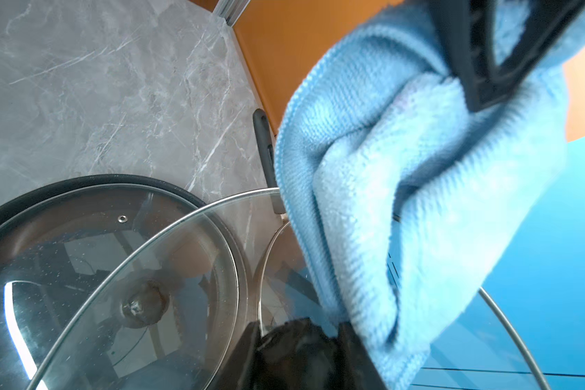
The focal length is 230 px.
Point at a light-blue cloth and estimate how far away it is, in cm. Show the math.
Position in the image: (384, 144)
Endpoints: (314, 67), (526, 212)
Span in pixels = √((526 - 314)² + (212 - 67)²) = 257 px
Actual span ≈ 8.5 cm
Depth = focal length · actual span / span in pixels = 230 · 8.5 / 257 = 7.6 cm
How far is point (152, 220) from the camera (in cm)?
32.4
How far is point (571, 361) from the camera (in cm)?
36.4
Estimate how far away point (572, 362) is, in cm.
36.4
